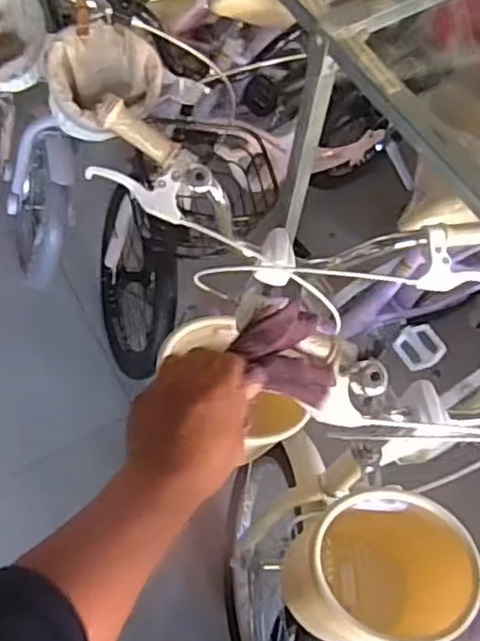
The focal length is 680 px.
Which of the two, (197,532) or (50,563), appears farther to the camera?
(197,532)

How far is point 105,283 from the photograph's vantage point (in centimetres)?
159.4

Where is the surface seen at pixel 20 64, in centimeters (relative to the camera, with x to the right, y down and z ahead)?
(-42.9, -49.9, 129.0)

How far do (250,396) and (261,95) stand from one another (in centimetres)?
113.4

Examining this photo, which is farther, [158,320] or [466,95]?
[466,95]

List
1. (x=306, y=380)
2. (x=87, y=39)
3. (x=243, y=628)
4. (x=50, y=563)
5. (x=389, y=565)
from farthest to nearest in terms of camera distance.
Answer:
(x=243, y=628)
(x=87, y=39)
(x=389, y=565)
(x=306, y=380)
(x=50, y=563)

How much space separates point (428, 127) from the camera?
2.163 ft

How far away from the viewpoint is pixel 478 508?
1248 millimetres

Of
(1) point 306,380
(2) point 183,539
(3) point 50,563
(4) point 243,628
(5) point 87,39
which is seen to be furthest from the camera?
(2) point 183,539

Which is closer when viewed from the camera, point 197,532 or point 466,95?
point 197,532

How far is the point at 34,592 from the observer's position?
40.6cm

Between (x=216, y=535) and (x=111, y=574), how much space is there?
103.4 cm

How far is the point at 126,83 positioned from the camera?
4.063 feet

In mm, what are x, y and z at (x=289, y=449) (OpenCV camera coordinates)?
(78, 204, 1089)

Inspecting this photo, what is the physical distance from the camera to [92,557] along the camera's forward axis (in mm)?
459

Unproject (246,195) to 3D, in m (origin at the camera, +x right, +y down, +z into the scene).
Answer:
(0.011, -0.227, 1.221)

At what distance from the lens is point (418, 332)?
1.28 metres

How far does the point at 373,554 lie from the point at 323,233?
93.2cm

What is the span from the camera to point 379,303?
4.530 ft

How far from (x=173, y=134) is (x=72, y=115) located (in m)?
0.20

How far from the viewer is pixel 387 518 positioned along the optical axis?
981mm

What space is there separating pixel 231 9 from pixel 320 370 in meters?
1.01

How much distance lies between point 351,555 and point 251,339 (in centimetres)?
48.3
